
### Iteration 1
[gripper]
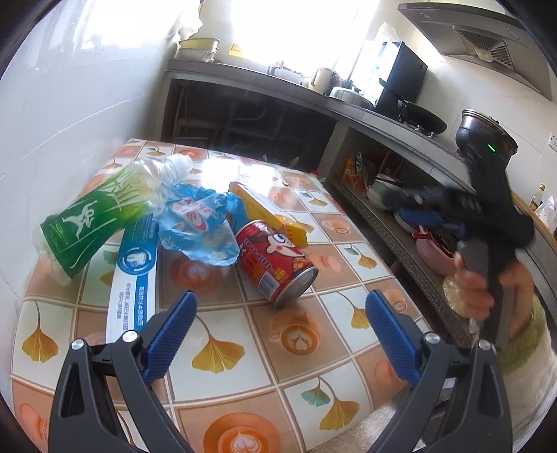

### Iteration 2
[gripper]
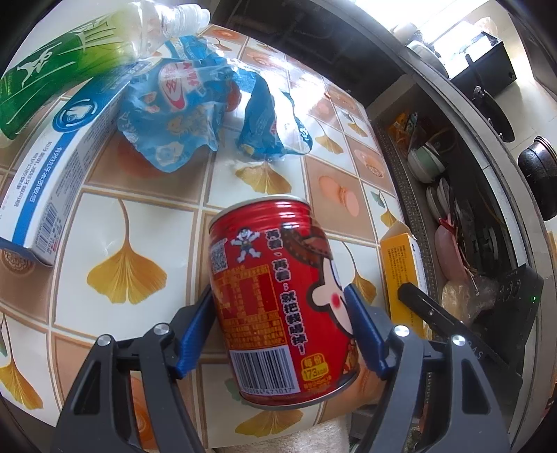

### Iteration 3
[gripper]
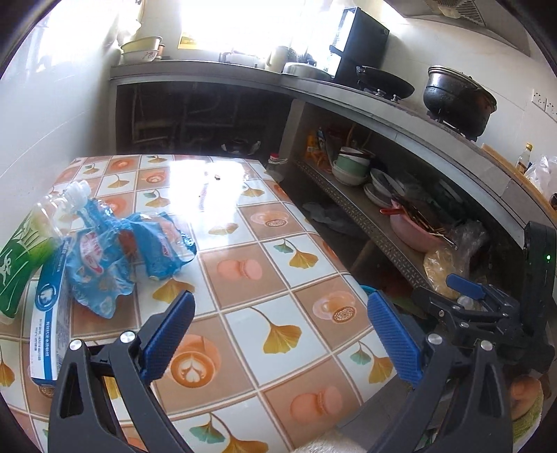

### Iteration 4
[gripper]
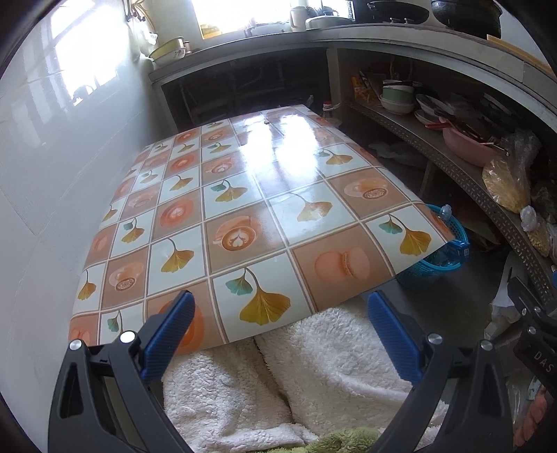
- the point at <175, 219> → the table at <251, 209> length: 13.3 centimetres
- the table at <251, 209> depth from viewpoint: 30.3 centimetres
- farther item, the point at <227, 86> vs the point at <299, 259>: the point at <227, 86>
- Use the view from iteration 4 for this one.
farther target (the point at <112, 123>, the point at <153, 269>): the point at <112, 123>
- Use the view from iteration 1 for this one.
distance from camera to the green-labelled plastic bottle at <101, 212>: 16.0 centimetres
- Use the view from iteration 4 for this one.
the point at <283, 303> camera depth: 21.1 centimetres
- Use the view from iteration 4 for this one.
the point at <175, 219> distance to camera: 32.4 centimetres
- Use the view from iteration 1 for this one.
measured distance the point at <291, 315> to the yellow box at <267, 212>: 14.4 centimetres
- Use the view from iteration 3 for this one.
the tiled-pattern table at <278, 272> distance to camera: 30.1 centimetres
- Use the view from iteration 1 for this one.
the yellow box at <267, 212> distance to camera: 30.3 centimetres
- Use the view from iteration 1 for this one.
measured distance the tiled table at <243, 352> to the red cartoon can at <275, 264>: 9.6 centimetres
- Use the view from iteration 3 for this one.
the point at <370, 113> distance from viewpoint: 56.2 centimetres
